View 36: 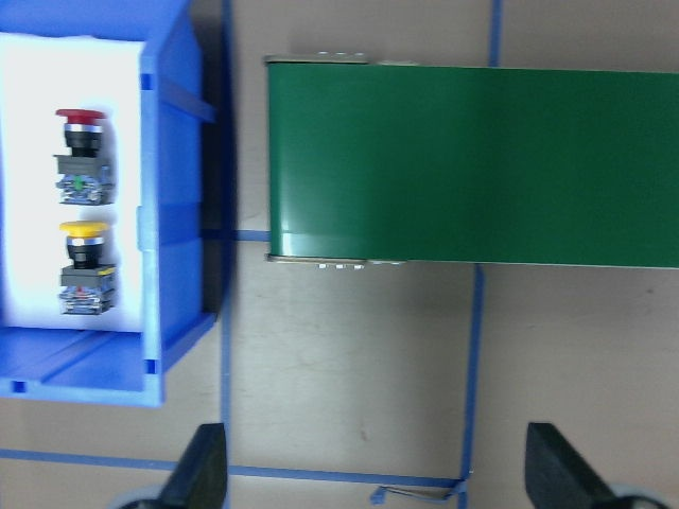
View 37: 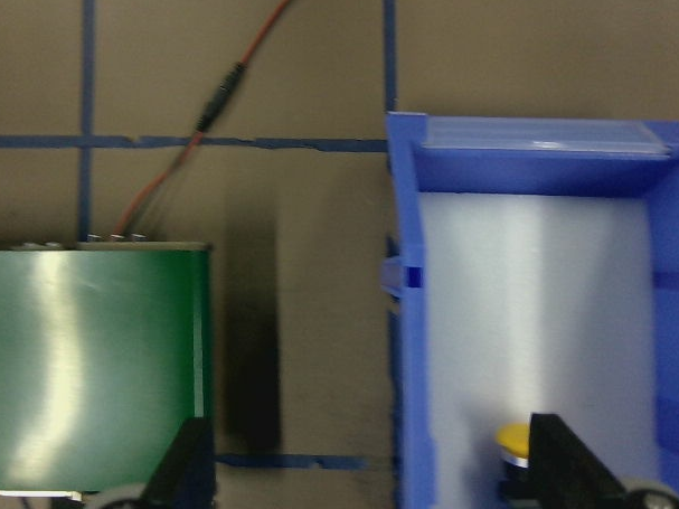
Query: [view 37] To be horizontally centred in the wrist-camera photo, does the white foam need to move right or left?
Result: left
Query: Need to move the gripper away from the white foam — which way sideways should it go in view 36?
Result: right
